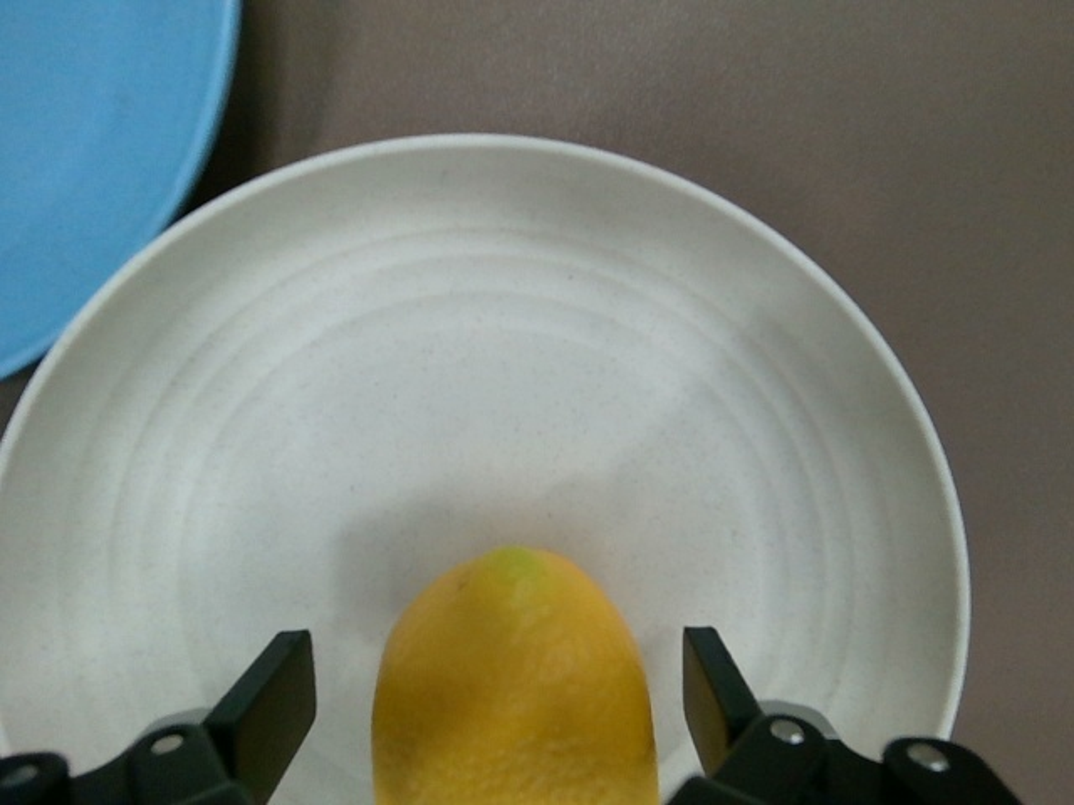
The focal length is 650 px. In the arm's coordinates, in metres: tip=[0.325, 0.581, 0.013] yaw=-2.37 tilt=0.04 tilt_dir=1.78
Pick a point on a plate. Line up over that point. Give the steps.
Plate: at (504, 336)
Spot straight below the gripper: (498, 641)
Offset right in the picture ≈ 0.003 m
Offset up in the picture ≈ 0.076 m
Picture right, in the arm's axes = (cos(yaw), sin(yaw)) = (cos(-2.37), sin(-2.37)) = (-0.717, -0.697)
Picture up, in the arm's axes = (-sin(yaw), cos(yaw)) = (0.697, -0.717)
Move = offset right * picture right + offset up * picture up = 0.003 * (-0.717, -0.697) + 0.076 * (0.697, -0.717) = (0.051, -0.057) m
Goal = tip + move = (0.325, 0.581) + (0.051, -0.057) = (0.376, 0.524) m
Distance to move = sqrt(0.051^2 + (-0.057)^2) = 0.076 m
Already lined up (within 0.02 m)? 0.076 >= 0.02, so no
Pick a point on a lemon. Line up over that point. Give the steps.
Lemon: at (512, 688)
Spot straight below the gripper: (498, 641)
Offset right in the picture ≈ 0.006 m
Offset up in the picture ≈ 0.012 m, ignoring height (the point only appears below the landing spot because of the viewpoint)
Picture right, in the arm's axes = (cos(yaw), sin(yaw)) = (cos(-2.37), sin(-2.37)) = (-0.717, -0.697)
Picture up, in the arm's axes = (-sin(yaw), cos(yaw)) = (0.697, -0.717)
Move = offset right * picture right + offset up * picture up = 0.006 * (-0.717, -0.697) + 0.012 * (0.697, -0.717) = (0.004, -0.013) m
Goal = tip + move = (0.325, 0.581) + (0.004, -0.013) = (0.329, 0.568) m
Distance to move = sqrt(0.004^2 + (-0.013)^2) = 0.014 m
Already lined up (within 0.02 m)? 0.014 < 0.02, so yes
